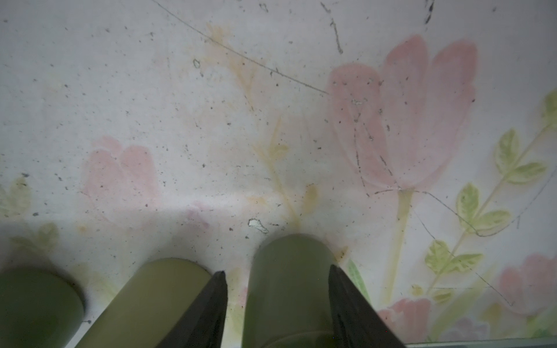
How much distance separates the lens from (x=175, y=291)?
137 millimetres

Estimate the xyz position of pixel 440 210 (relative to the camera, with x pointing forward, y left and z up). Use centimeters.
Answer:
(16.0, -13.5, -3.1)

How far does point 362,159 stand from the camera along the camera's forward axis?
145 millimetres

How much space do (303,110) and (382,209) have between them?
98 millimetres

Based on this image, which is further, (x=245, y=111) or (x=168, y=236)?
(x=168, y=236)

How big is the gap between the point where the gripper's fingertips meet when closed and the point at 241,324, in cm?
12.9

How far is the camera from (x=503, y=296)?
190 mm

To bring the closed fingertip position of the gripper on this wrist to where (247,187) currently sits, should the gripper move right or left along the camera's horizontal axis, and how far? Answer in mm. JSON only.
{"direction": "left", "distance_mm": 22}

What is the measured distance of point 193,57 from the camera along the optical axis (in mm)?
121

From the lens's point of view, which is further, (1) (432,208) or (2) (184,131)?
(1) (432,208)

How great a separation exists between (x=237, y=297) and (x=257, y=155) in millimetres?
124

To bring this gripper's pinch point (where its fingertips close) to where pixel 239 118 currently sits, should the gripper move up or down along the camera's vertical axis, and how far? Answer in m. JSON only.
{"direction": "up", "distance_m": 0.083}

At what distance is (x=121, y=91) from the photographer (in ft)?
0.409

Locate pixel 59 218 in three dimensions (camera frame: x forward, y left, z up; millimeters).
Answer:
(147, 163, -34)

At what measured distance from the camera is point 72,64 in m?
0.119

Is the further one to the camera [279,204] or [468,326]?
[468,326]

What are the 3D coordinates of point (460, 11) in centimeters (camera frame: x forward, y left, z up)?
(12.1, -11.5, 9.2)

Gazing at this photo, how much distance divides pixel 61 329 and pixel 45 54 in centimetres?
18.1

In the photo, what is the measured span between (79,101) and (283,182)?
143 millimetres

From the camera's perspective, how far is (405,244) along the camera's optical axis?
168 mm

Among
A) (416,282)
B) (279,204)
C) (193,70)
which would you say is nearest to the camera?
(193,70)

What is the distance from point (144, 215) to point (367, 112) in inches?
7.04

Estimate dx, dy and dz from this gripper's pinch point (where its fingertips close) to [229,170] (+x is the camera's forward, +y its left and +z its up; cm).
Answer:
(4.7, 3.5, 5.0)

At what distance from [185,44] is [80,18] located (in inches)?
2.34

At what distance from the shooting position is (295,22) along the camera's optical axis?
11.9 centimetres

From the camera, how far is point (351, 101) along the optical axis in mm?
133

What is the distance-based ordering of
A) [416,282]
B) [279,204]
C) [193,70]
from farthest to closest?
1. [416,282]
2. [279,204]
3. [193,70]
